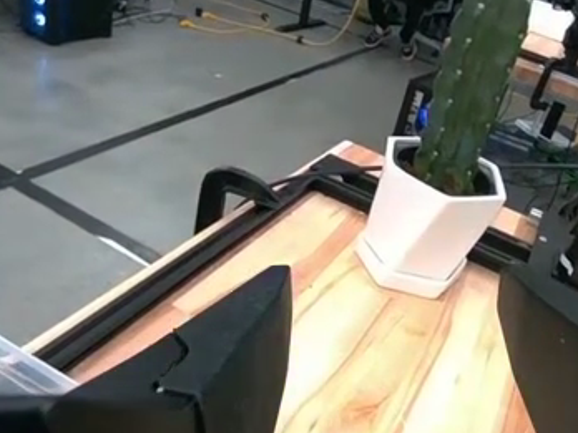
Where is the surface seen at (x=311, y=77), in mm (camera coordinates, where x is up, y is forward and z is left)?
(997, 3822, -170)

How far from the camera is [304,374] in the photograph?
48.0 centimetres

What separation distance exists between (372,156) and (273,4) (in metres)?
4.908

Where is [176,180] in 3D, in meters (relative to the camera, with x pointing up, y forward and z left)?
(0.159, 2.384, 0.470)

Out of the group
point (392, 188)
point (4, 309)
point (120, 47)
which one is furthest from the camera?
point (120, 47)

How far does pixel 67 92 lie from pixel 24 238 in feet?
4.150

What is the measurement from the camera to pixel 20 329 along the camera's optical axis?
1597 millimetres

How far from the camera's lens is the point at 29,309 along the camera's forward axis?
5.441ft

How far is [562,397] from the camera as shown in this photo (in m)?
0.078

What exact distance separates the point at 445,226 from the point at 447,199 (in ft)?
0.118

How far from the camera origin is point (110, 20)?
12.093 ft

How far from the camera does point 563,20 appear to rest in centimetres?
194.9

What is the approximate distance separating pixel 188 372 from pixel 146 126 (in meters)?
2.795

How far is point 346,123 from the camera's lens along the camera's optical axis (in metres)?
3.229

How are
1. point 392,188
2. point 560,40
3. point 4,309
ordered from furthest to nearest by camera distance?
1. point 560,40
2. point 4,309
3. point 392,188

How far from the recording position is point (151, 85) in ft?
10.485

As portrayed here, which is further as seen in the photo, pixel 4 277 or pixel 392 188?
pixel 4 277

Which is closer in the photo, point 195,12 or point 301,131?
point 301,131

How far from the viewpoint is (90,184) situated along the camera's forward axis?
2241mm

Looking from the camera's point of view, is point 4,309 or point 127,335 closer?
point 127,335

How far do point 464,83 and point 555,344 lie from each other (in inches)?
18.06

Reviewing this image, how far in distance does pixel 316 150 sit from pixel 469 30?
238.6 centimetres

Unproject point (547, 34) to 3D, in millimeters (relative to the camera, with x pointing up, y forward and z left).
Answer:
(700, 1927, -988)
